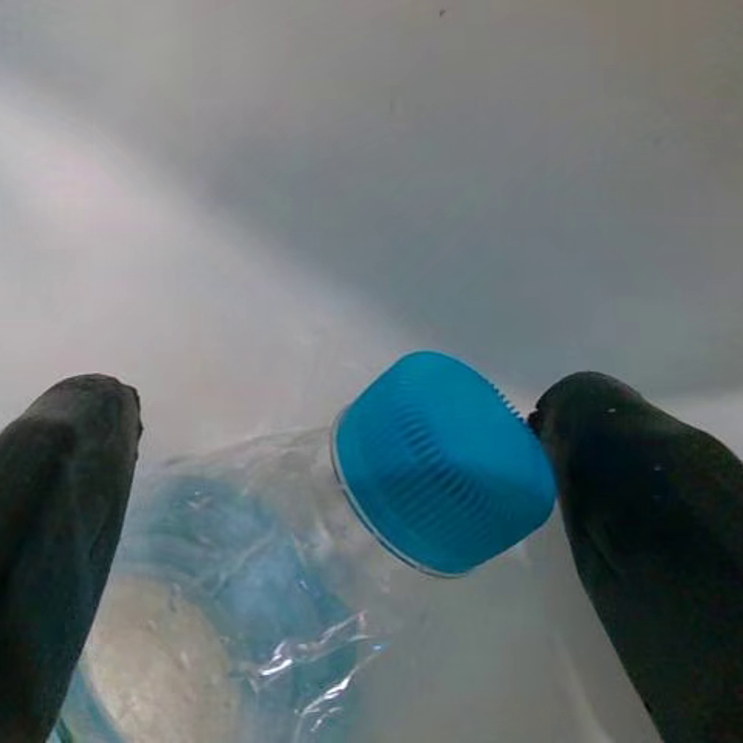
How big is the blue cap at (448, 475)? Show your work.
Actual size: about 2.7 cm
Opposite edges: (372, 384), (507, 547)
Apparent size = sqrt((507 - 372)^2 + (547 - 384)^2) = 212 px
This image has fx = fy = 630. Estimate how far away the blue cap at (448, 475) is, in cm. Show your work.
Distance from the camera = focal length * actual size / apparent size = 630 * 2.7 / 212 = 8.0 cm
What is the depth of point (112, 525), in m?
0.087
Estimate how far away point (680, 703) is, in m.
0.070
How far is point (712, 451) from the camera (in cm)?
7.1
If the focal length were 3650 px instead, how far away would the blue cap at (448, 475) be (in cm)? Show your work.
Distance from the camera = focal length * actual size / apparent size = 3650 * 2.7 / 212 = 46.5 cm
